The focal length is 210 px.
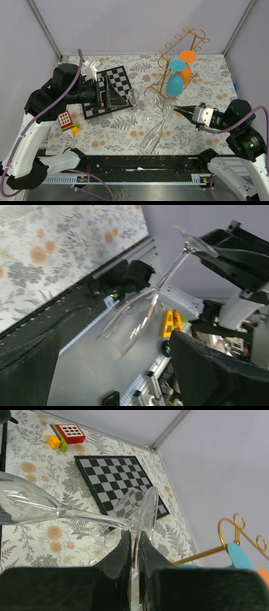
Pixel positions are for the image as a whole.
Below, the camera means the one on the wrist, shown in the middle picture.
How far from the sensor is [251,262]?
29.2 centimetres

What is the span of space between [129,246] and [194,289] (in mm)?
353

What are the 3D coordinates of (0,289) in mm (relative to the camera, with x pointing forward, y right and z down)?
(419, -287, -34)

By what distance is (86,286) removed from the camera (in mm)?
605

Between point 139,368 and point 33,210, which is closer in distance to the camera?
point 33,210

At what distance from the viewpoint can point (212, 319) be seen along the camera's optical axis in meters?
0.635

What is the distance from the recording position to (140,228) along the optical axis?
80.8 cm

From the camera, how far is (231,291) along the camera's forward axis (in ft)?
2.760

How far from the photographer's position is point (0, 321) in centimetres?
42.2

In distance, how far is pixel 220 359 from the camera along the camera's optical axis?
92 mm

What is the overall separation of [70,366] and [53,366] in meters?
0.487

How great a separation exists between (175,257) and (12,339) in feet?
2.250

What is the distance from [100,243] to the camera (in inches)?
25.47

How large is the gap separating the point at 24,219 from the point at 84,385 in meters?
0.481

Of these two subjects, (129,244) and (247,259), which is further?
(129,244)

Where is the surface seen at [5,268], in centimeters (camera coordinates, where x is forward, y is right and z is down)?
(42.4, -27.9, -8.0)

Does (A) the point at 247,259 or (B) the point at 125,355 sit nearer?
(A) the point at 247,259
